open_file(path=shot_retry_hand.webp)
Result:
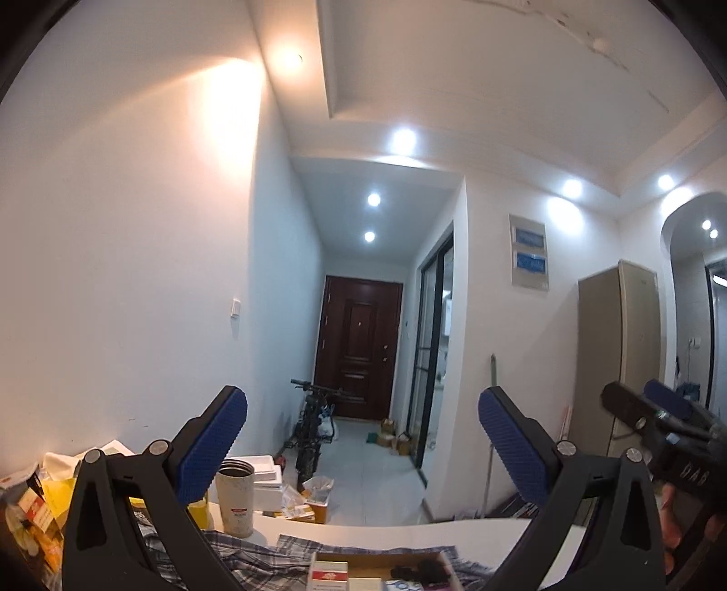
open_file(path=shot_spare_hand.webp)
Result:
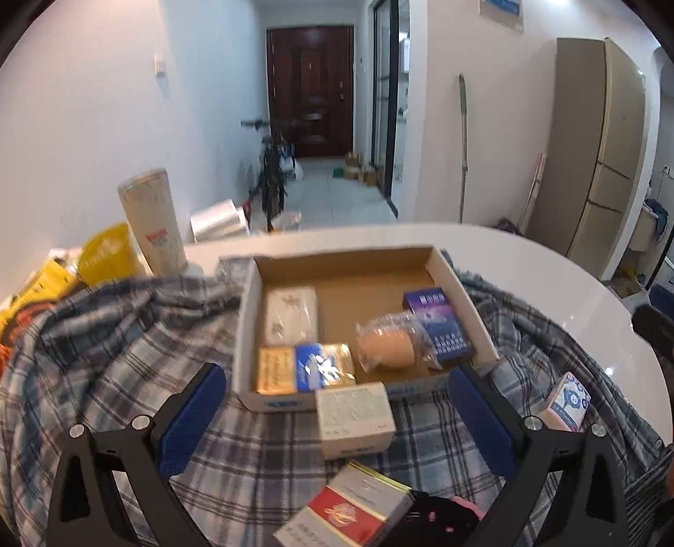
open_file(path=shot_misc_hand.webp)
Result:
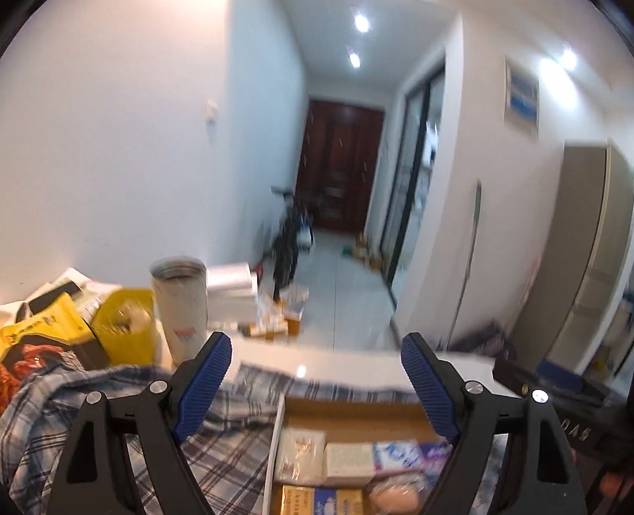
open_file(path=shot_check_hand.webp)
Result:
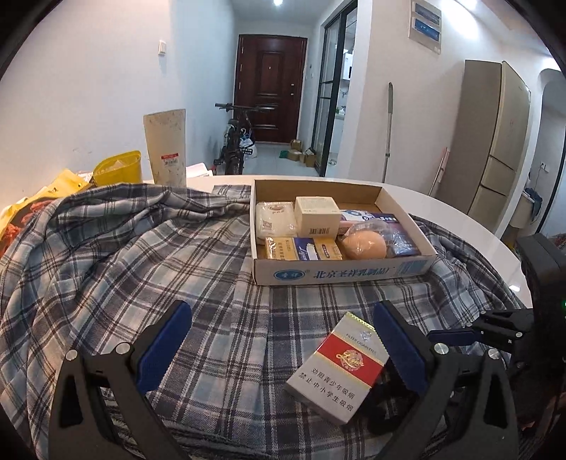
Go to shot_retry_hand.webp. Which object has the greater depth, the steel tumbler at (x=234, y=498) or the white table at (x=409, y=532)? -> The white table.
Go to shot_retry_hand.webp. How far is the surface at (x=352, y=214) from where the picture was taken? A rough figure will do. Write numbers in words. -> One hundred ten inches.
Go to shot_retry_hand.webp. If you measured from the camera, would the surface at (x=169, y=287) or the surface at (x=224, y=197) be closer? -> The surface at (x=169, y=287).
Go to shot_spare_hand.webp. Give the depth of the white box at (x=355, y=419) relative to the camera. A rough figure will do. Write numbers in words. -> Seven inches.
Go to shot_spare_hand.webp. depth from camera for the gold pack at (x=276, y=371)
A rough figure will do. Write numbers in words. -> Nine inches.
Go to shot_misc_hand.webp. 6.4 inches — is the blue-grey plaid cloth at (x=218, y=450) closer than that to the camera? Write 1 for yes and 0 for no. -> 0
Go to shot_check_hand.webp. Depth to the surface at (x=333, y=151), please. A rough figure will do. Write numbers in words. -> One hundred two inches.
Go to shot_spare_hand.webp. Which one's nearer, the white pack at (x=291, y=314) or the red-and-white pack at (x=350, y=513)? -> The red-and-white pack.
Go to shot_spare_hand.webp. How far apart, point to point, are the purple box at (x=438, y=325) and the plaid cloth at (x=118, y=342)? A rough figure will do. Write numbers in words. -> Fifteen inches.
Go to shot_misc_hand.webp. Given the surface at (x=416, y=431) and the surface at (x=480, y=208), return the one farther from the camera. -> The surface at (x=480, y=208).
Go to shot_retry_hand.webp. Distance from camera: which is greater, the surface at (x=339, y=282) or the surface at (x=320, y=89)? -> The surface at (x=339, y=282).
